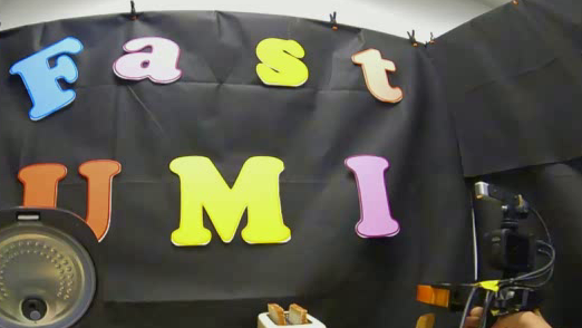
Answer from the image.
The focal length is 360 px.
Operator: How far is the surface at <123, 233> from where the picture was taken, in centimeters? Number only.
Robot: 82.2
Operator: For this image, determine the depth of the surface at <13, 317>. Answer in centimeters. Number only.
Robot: 37.0
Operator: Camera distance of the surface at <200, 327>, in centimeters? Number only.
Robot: 79.8
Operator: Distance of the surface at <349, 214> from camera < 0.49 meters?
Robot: No.
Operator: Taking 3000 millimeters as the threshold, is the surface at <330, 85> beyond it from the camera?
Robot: No.
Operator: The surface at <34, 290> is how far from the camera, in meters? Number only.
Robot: 0.404
